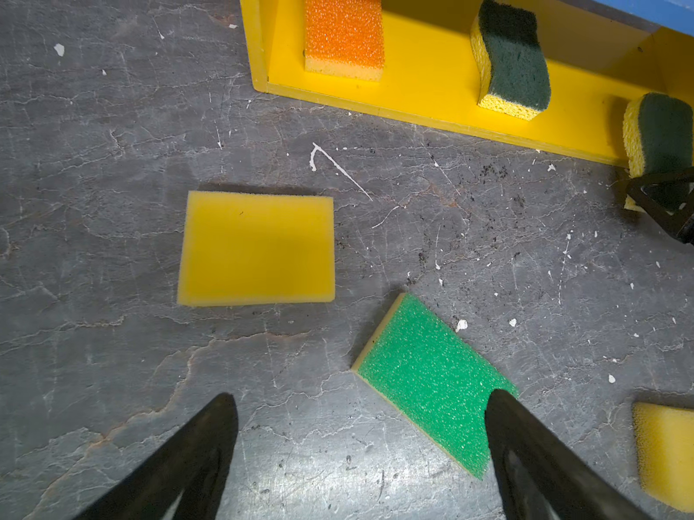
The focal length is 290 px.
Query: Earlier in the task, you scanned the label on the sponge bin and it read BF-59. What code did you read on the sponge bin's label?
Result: The label on the sponge bin read BF-59.
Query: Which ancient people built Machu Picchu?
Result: The Inca built Machu Picchu.
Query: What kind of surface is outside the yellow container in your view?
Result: A dark grey, cracked and scuffed surface
Query: Depth estimate for the green sponge @ <429, 378>, please. Answer in cm. Leave out the unit.
Result: 21.4
Query: Camera distance of point <23, 150>? Answer in cm. Leave out the unit.
Result: 21.4
Query: Which is farther out, point <675, 393> or point <90, 63>?
Result: point <675, 393>
Query: At what distance from the camera does point <463, 73> appear? Answer in cm. Leave out the unit.
Result: 28.6
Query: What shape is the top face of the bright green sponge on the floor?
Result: It is rectangular.
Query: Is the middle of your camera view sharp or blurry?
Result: Mostly sharp
